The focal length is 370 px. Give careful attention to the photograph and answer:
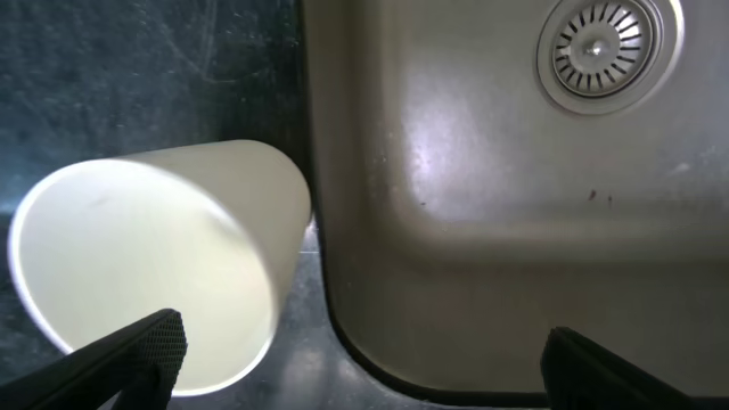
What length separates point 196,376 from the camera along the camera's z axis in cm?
11.1

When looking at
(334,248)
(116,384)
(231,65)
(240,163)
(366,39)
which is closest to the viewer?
(116,384)

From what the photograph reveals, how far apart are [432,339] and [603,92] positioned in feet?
0.81

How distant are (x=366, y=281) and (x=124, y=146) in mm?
174

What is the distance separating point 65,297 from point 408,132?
0.27 m

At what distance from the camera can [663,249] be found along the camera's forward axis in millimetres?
328

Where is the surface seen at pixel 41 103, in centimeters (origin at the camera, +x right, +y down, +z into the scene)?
(-15.1, -5.0, 17.2)

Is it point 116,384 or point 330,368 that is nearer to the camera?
point 116,384

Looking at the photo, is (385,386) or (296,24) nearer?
(296,24)

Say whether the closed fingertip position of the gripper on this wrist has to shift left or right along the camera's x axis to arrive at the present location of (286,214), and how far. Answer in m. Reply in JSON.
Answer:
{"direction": "left", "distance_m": 0.028}

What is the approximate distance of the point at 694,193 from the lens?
1.053 feet

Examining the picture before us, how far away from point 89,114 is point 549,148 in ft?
1.08

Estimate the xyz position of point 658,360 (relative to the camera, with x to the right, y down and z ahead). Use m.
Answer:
(0.209, 0.107, 0.262)

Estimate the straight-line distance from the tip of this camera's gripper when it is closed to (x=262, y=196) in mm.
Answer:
50

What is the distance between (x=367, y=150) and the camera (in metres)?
0.32

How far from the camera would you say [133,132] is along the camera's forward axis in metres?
0.17

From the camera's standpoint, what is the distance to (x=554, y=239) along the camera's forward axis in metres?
0.34

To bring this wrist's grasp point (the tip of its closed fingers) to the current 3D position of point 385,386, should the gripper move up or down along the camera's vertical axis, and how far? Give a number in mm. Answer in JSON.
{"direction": "down", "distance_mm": 72}

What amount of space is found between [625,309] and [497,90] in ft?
0.68

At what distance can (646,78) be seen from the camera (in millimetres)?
300

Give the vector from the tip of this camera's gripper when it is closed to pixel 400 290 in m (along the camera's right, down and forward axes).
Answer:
(0.029, 0.038, 0.212)

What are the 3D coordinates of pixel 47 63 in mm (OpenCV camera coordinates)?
(-142, -66, 165)

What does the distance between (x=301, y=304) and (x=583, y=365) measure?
145 mm

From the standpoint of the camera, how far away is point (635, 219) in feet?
1.09

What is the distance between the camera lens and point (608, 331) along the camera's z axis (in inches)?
11.17

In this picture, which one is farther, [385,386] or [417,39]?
[417,39]

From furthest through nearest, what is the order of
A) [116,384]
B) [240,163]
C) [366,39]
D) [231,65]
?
[366,39] > [231,65] > [240,163] > [116,384]
